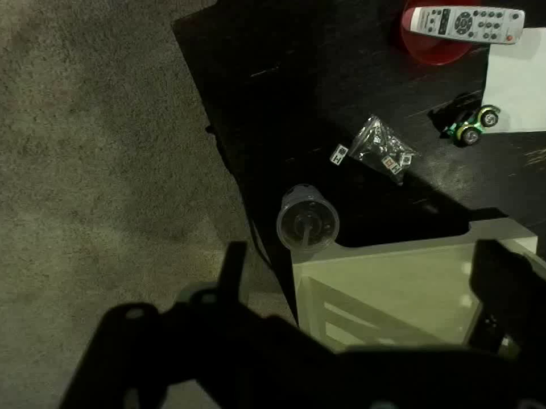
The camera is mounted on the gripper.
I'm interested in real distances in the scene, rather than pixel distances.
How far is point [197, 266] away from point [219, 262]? The distance is about 69 mm.
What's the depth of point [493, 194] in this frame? Close to 759 mm.
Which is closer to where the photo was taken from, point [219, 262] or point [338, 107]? Pretty sure it's point [338, 107].
